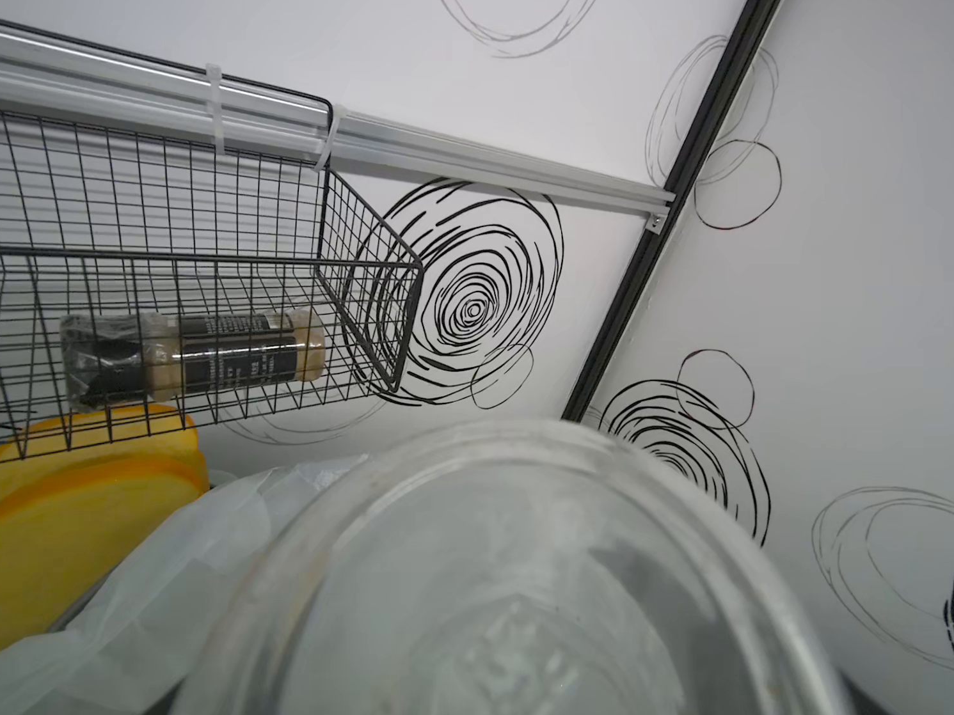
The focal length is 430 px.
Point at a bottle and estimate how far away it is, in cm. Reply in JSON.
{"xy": [140, 356], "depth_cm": 19.1}
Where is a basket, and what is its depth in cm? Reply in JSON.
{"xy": [59, 218], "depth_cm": 25.8}
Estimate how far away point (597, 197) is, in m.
0.539
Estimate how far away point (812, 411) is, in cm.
56.8
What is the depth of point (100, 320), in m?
0.189
